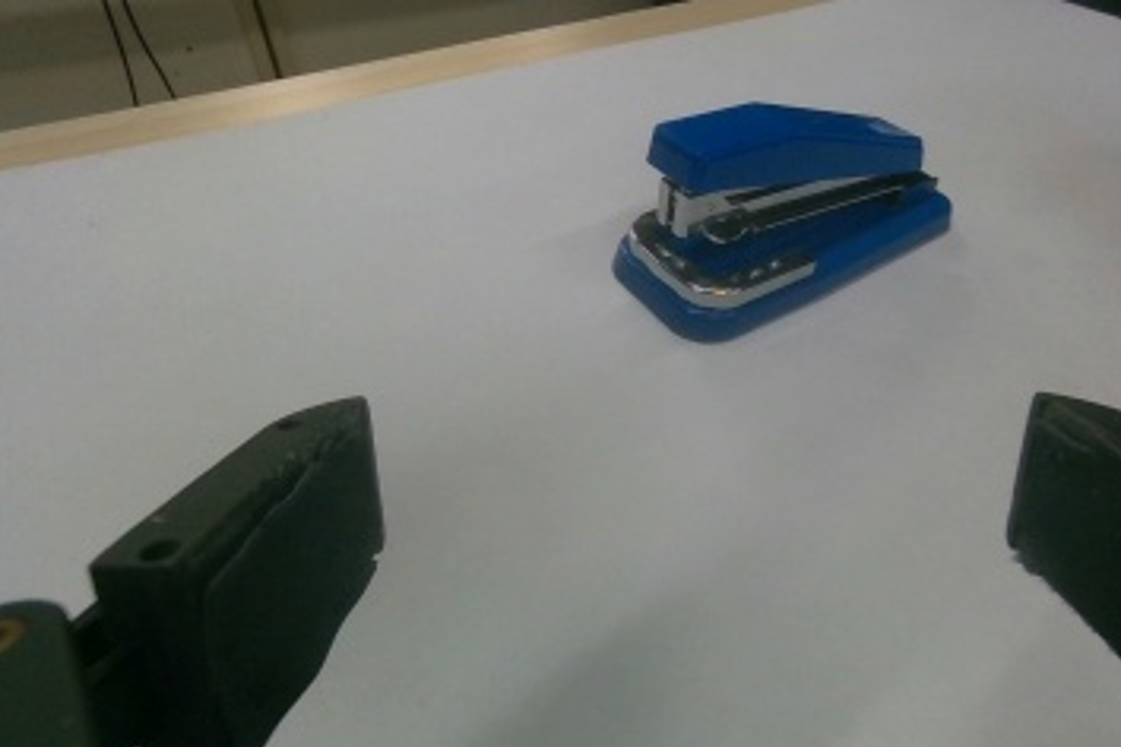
In real life, the blue stapler is about 113 millimeters long.
In reality, the blue stapler is 67 millimeters wide.
In this image, the depth of the blue stapler is roughly 237 millimeters.
